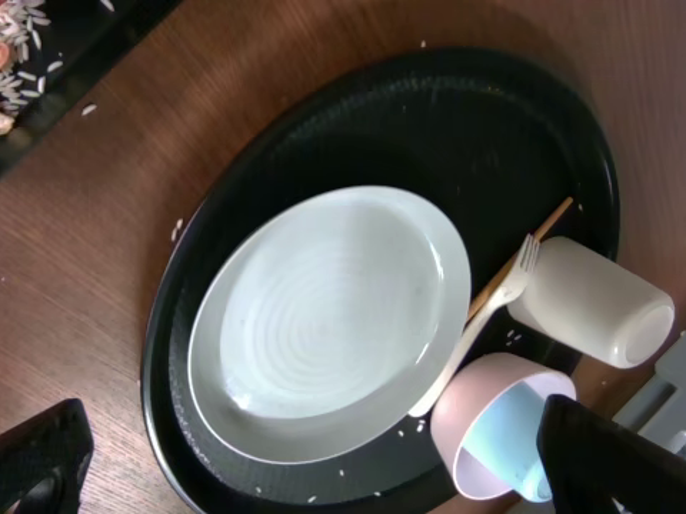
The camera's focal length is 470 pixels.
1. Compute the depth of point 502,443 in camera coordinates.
Around 34.8 centimeters
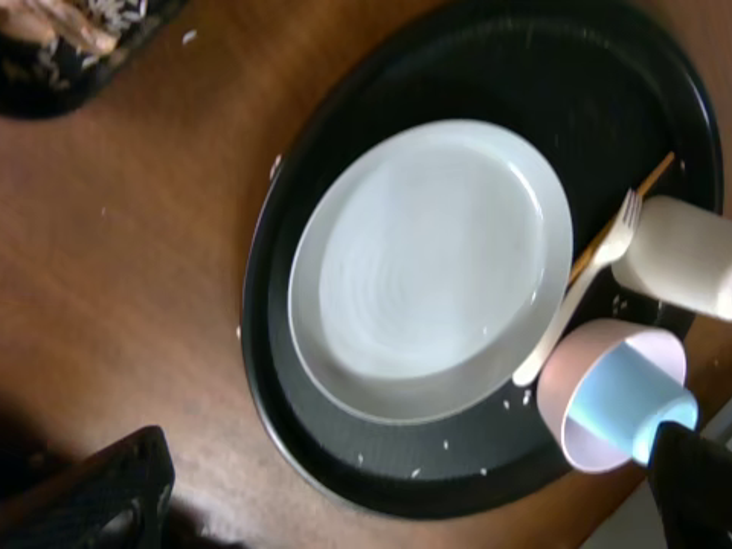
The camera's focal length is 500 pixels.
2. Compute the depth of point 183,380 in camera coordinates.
Around 27.8 centimeters
